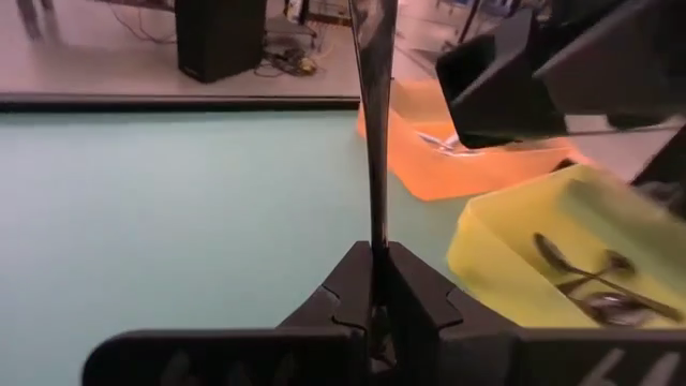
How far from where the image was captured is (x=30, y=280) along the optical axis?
0.732 feet

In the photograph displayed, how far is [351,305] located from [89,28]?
10.468 ft

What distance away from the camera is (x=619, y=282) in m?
0.358

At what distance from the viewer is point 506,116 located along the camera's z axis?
0.138 meters

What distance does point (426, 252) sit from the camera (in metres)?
0.331

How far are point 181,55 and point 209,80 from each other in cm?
23.3

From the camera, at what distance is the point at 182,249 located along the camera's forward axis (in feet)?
0.879

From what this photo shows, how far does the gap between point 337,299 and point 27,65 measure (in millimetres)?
2662

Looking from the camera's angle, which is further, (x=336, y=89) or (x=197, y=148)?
(x=336, y=89)

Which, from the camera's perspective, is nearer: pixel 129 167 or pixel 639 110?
pixel 639 110

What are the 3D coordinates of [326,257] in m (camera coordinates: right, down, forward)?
(-0.017, 0.052, 0.296)

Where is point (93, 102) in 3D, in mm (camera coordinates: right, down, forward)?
(-267, -100, 364)

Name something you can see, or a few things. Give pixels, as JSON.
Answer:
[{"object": "black spoon", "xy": [375, 129]}]

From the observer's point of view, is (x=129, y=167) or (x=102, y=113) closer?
(x=129, y=167)

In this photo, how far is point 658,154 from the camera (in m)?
0.714

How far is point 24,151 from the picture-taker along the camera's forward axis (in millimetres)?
307

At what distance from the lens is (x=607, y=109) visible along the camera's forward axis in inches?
4.18

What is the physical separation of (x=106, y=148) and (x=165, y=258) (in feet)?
0.515
